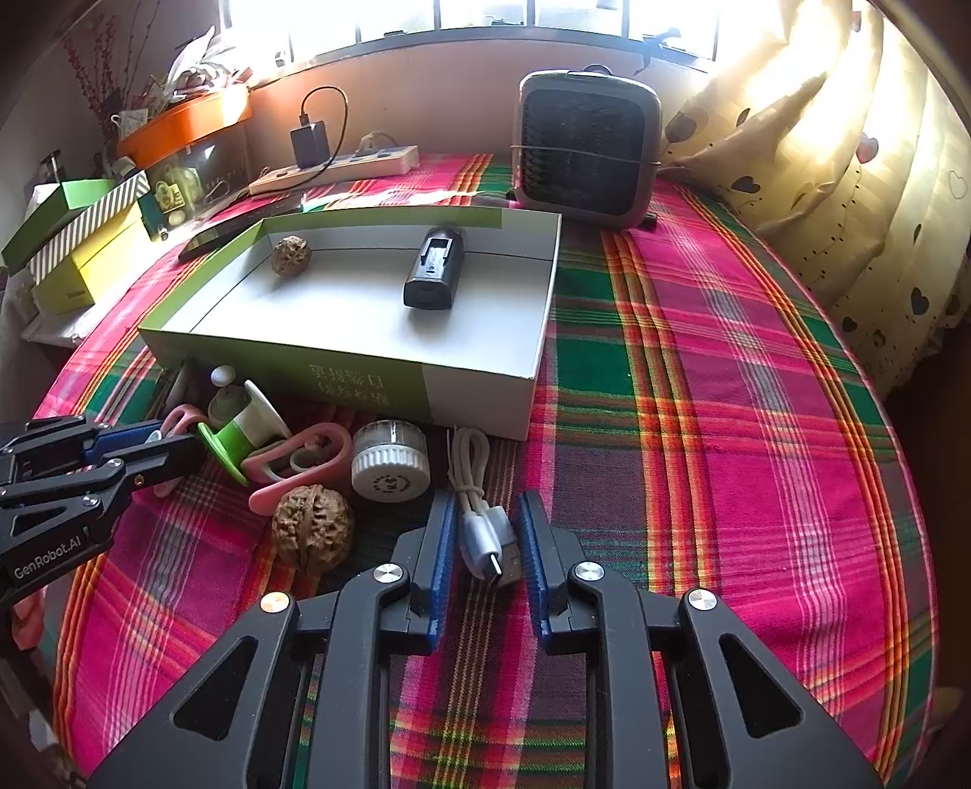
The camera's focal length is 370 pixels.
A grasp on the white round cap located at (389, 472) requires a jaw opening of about 2.5 cm.
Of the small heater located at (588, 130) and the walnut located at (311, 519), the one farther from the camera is the small heater.
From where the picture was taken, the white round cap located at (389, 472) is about 11.5 cm away.
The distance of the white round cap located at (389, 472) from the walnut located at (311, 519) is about 2.9 cm.
